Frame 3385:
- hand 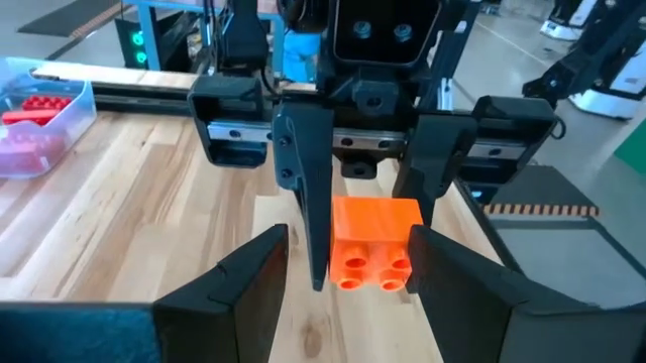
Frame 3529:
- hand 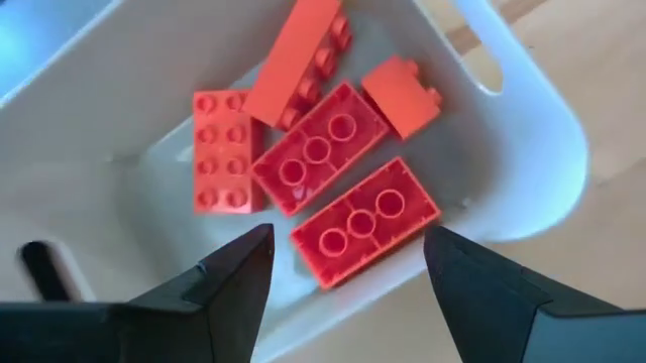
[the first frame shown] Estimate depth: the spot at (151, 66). 154.1cm
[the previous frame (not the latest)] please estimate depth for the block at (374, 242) 11.7cm
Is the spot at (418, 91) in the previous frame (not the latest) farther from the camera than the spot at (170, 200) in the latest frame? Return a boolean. false
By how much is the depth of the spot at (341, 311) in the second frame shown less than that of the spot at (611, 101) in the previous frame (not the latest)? 302.6cm
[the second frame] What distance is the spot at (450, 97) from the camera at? 15.3cm
